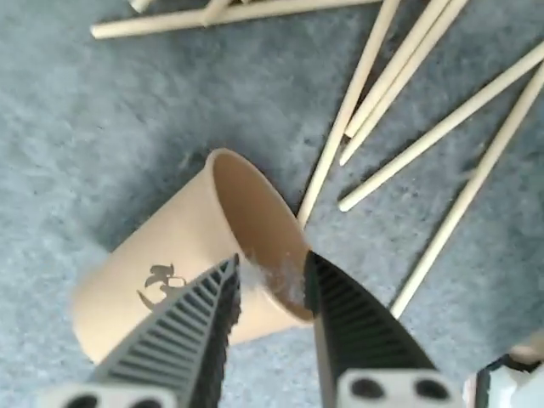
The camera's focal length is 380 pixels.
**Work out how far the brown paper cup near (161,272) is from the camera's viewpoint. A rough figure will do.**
Approximately 6 in

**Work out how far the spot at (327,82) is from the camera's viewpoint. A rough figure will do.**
Approximately 7 in

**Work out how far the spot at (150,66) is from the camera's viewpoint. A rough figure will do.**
Approximately 6 in

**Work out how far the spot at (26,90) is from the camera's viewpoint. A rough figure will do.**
Approximately 6 in

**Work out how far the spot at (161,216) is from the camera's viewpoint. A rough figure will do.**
Approximately 6 in

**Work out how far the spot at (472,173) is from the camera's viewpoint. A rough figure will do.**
Approximately 7 in

